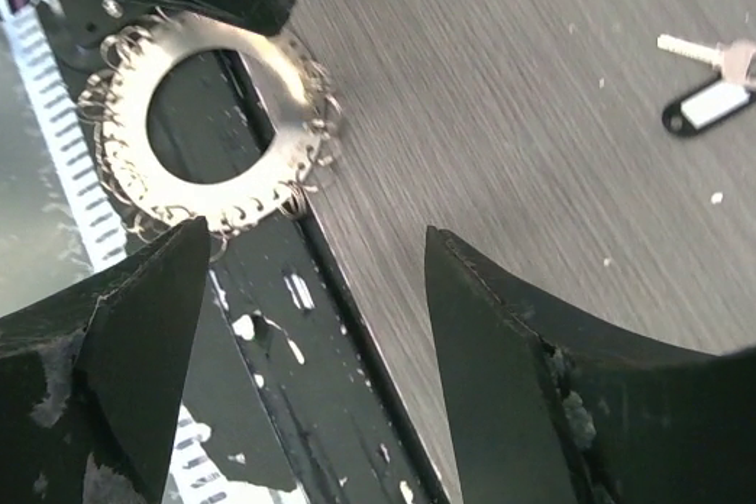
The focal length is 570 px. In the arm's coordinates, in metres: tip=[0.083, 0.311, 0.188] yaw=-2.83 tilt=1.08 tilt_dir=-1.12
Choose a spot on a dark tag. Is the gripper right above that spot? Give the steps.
Dark tag: pixel (713, 90)
Spot straight below the gripper: (392, 264)
Offset right in the image: about 0.165 m
Offset up in the image: about 0.086 m
Image right, in the arm's axes = (cos(yaw), sin(yaw)) = (cos(-2.83), sin(-2.83)) = (-0.952, -0.307)
Image up, in the arm's axes = (-sin(yaw), cos(yaw)) = (0.307, -0.952)
Move = offset right * image right + offset up * image up = 0.165 * (-0.952, -0.307) + 0.086 * (0.307, -0.952) = (-0.131, -0.133) m
New position = tip + move = (0.083, 0.311) + (-0.131, -0.133) = (-0.048, 0.178) m
Distance to move = sqrt((-0.131)^2 + (-0.133)^2) = 0.187 m
Lined up (within 0.02 m)? 0.187 >= 0.02, so no
